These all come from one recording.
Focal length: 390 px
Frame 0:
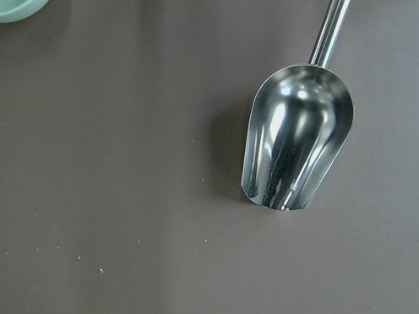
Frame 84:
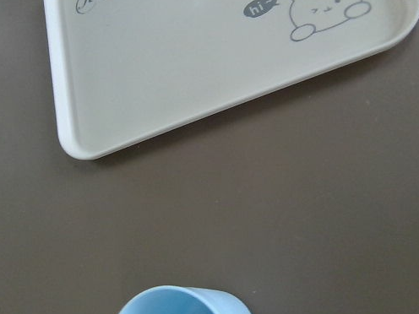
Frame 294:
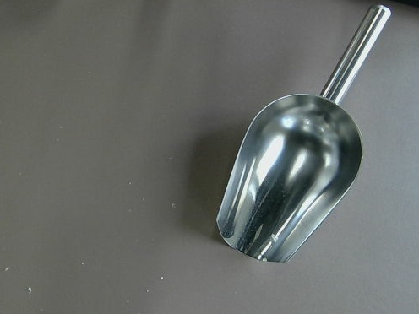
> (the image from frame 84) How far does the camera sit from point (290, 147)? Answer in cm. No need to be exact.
approximately 30 centimetres
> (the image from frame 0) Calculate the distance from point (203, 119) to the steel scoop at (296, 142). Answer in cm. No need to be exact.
approximately 10 centimetres
